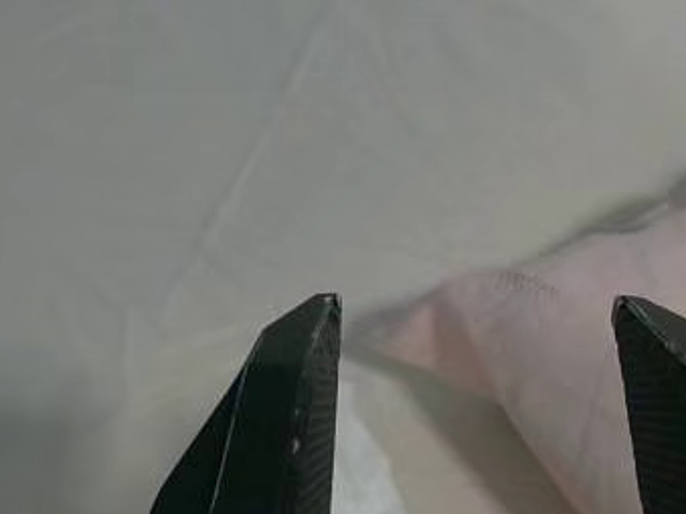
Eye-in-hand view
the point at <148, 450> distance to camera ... 0.39 m.
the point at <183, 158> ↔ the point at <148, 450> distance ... 0.18 m.
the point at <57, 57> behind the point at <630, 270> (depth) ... 0.24 m.
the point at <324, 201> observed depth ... 0.48 m.
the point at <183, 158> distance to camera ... 0.50 m.
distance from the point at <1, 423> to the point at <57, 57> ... 0.26 m.
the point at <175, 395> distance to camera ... 0.41 m.
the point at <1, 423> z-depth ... 0.40 m.
